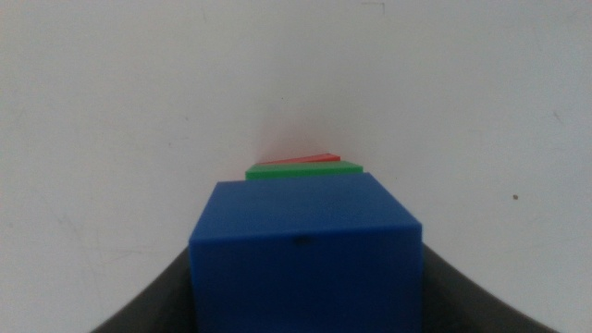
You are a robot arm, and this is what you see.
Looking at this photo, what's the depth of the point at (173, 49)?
The point at (173, 49) sits about 10.1 inches away.
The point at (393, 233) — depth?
4.1 inches, roughly.
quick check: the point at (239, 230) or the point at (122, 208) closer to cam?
The point at (239, 230), by the look of it.
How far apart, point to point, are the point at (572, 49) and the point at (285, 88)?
I get 7.6 inches.
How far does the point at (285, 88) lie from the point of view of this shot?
The point at (285, 88) sits about 10.4 inches away.
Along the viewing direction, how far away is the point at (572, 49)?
Roughly 11.0 inches from the viewpoint.
